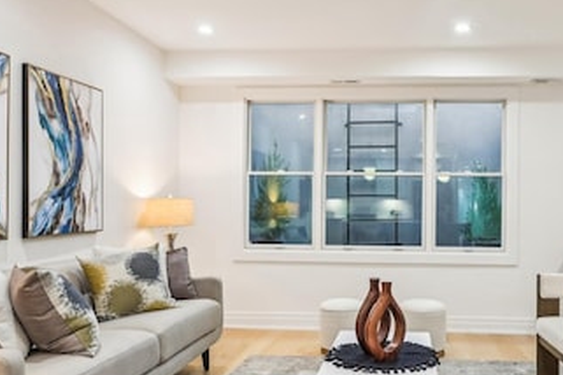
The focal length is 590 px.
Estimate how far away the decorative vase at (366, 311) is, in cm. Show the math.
Edge pixels: (374, 277), (362, 349)
True span ≈ 37.1 cm
Span in pixels = √((374 - 362)² + (349 - 277)²) = 73 px
Depth = focal length × true span / span in pixels = 590 × 37.1 / 73 = 299.8 cm
